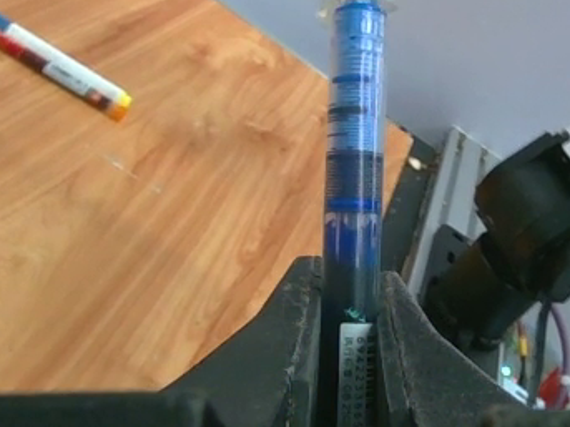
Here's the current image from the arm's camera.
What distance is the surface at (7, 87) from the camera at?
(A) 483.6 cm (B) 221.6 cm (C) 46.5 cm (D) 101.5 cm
C
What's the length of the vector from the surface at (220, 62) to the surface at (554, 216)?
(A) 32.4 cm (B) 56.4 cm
A
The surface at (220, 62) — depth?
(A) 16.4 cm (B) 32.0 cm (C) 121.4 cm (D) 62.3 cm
D
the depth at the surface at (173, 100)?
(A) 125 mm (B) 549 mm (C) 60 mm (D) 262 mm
B
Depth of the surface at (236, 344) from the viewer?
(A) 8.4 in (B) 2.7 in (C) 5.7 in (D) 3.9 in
D
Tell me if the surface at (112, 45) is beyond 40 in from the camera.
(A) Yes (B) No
B
